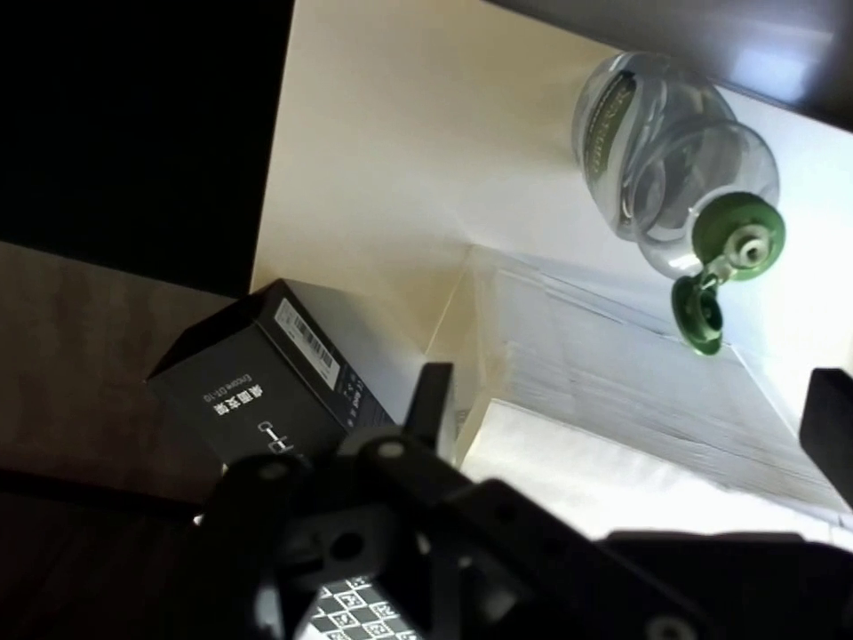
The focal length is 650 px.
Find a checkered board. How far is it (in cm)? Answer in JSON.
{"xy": [352, 612], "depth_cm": 49.3}
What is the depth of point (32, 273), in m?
1.337
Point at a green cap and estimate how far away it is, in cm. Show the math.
Position in the image: (738, 225)
Opposite edges: (679, 328), (762, 199)
Apparent size = sqrt((762 - 679)**2 + (328 - 199)**2) = 153 px
Physical size ~ 5.3 cm
Distance from the camera = focal length * physical size / apparent size = 650 * 5.3 / 153 = 22.5 cm
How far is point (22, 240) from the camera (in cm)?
126.1
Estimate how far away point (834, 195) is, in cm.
44.7
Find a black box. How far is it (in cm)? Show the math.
Position in the image: (253, 379)
Opposite edges: (206, 441), (332, 343)
Apparent size = sqrt((332 - 206)**2 + (441 - 343)**2) = 160 px
Physical size ~ 10.4 cm
Distance from the camera = focal length * physical size / apparent size = 650 * 10.4 / 160 = 42.2 cm
